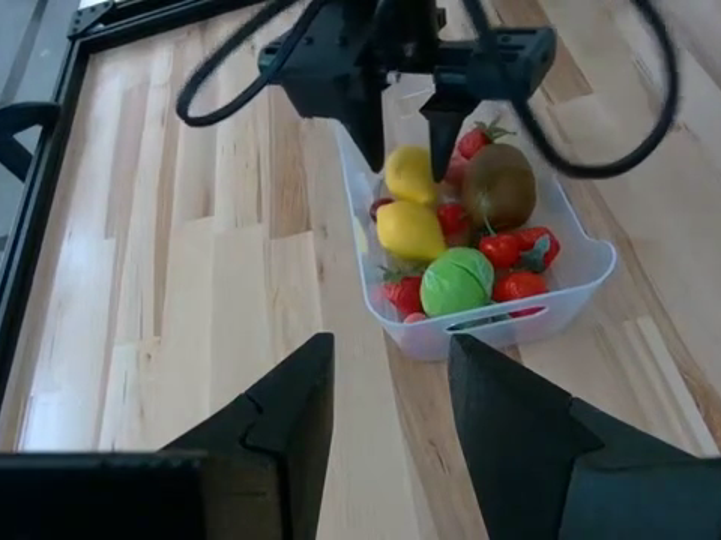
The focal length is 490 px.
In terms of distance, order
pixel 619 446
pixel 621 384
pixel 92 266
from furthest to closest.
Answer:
pixel 92 266 > pixel 621 384 > pixel 619 446

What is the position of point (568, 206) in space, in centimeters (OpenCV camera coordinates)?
(15.1, -4.6, 35.4)

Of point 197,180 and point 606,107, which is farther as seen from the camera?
point 197,180

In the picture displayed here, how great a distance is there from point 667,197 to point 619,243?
54 millimetres

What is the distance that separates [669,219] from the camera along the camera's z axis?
346 millimetres

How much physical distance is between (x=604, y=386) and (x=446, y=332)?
106 mm

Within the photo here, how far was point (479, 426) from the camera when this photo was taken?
0.286 ft

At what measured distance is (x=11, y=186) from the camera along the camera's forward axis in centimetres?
187.1

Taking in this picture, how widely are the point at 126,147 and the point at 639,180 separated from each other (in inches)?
19.15

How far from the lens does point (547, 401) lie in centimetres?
7.4

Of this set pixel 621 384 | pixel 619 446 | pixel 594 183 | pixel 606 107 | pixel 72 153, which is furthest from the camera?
pixel 72 153

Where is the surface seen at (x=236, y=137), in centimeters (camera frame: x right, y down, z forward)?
(-12.5, -13.3, 48.7)

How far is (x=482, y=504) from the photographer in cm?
8.7

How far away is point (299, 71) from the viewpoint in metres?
0.262

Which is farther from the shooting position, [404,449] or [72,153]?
[72,153]

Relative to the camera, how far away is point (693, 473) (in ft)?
0.136

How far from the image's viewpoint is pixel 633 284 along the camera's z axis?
0.327 metres

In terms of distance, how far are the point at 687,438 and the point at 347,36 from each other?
0.295 metres

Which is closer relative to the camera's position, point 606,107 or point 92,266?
point 606,107

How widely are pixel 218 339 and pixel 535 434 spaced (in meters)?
0.336

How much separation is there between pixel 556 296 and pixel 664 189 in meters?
0.167

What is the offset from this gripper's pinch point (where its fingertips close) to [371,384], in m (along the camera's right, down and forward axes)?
(-0.002, 0.058, 0.222)

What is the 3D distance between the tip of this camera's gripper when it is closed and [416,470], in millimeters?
216

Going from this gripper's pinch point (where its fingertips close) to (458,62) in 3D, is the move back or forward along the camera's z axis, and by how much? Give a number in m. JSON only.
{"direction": "forward", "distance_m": 0.145}

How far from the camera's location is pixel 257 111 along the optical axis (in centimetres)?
49.9

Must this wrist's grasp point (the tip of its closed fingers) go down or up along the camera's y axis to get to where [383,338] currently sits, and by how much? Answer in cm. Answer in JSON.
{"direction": "down", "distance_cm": 2.8}

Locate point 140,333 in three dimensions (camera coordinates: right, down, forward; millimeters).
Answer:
(-179, 52, 392)
